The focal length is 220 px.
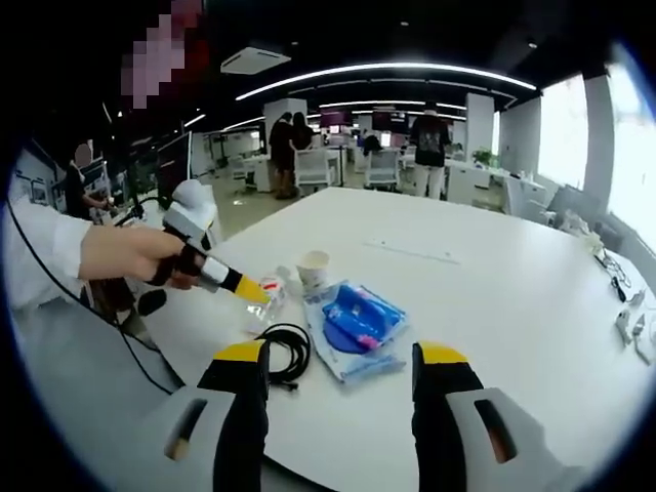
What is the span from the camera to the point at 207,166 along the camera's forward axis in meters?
4.687

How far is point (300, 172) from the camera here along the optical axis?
297.4cm

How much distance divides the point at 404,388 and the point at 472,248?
1.707 feet

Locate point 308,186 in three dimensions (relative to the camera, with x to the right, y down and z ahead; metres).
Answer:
(-0.442, -0.942, 3.071)

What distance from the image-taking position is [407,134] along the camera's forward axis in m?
2.989

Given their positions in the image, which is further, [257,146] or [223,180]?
[257,146]

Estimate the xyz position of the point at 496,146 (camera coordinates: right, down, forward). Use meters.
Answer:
(4.147, -2.724, 4.042)

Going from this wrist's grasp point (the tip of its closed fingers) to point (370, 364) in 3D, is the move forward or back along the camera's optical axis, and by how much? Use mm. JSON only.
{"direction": "forward", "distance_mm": 162}

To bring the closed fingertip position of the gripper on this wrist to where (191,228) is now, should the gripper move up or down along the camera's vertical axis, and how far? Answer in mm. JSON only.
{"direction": "up", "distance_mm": 84}

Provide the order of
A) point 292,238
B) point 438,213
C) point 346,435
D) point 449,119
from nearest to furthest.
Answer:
point 346,435 < point 292,238 < point 438,213 < point 449,119

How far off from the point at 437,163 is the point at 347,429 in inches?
111.02

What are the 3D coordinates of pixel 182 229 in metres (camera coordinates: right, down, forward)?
(-0.202, -0.027, 0.228)

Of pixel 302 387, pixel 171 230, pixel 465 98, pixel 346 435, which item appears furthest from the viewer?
pixel 465 98

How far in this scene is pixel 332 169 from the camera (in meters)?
3.309

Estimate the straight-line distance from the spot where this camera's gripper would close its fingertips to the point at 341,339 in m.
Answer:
0.231

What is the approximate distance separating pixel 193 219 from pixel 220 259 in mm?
408

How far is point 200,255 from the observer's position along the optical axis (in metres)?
0.235

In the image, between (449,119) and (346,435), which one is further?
(449,119)

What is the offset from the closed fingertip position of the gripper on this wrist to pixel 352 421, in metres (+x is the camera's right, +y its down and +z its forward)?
(0.007, 0.174, 0.094)

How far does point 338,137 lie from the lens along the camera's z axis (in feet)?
10.970

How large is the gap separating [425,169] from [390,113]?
4.047 ft

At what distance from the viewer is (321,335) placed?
0.353 metres

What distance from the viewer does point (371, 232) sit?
0.720m

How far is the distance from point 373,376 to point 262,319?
8.45 inches

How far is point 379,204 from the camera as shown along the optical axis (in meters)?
0.977

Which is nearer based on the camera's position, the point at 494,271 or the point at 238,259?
the point at 494,271

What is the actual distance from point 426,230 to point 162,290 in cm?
86.0
